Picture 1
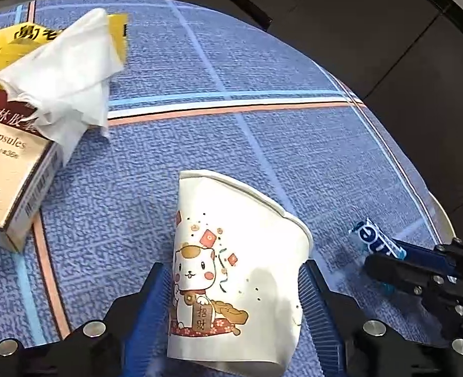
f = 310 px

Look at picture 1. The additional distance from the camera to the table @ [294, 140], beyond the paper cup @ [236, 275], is 13.1 centimetres.
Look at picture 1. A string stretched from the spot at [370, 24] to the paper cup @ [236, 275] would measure 66.5 centimetres.
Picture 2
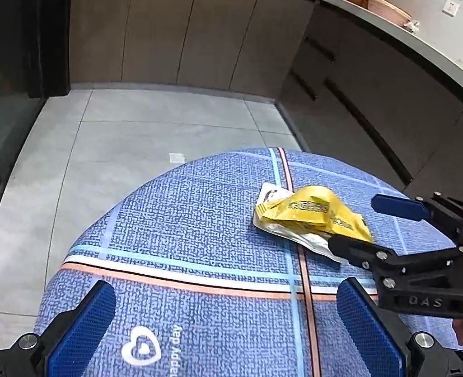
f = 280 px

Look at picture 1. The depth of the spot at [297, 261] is 13.2 centimetres.
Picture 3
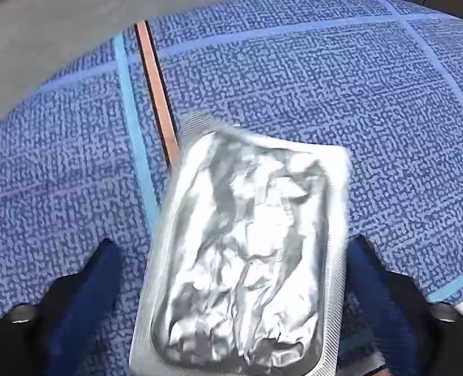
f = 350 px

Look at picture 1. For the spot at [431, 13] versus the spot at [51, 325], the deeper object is the spot at [431, 13].
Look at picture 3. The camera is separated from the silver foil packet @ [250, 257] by 11.6 centimetres.
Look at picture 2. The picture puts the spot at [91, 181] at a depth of 91.8 centimetres.
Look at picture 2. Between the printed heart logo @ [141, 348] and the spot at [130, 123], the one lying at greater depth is the spot at [130, 123].
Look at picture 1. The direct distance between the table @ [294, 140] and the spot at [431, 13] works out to 50.6 centimetres.
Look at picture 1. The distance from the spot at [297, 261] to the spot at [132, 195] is 9.4 centimetres.
